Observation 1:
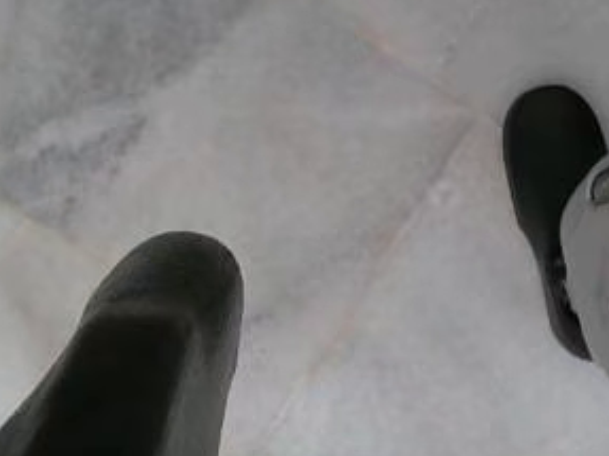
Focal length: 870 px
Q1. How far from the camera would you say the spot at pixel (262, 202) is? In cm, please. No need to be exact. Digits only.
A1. 65

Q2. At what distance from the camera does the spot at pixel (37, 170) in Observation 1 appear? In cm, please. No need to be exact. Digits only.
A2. 68

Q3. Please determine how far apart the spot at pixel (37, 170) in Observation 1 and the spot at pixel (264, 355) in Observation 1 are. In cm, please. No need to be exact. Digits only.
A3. 23

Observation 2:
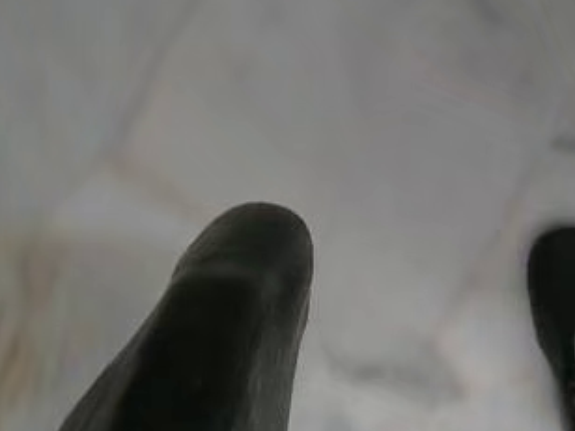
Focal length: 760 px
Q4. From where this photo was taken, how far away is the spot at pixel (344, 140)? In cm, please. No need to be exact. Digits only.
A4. 64

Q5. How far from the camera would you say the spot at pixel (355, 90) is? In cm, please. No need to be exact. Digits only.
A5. 63

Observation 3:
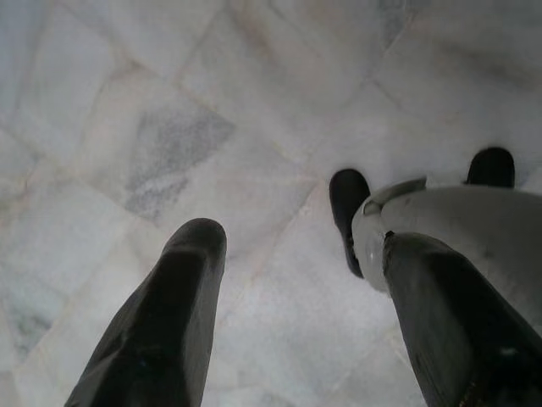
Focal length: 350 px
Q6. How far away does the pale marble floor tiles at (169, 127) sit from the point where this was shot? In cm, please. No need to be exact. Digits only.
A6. 64

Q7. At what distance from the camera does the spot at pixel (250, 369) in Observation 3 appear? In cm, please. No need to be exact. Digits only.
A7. 68

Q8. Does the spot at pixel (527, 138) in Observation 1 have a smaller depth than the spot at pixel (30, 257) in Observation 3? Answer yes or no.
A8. Yes

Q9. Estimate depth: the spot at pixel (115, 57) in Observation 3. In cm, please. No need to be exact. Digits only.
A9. 64

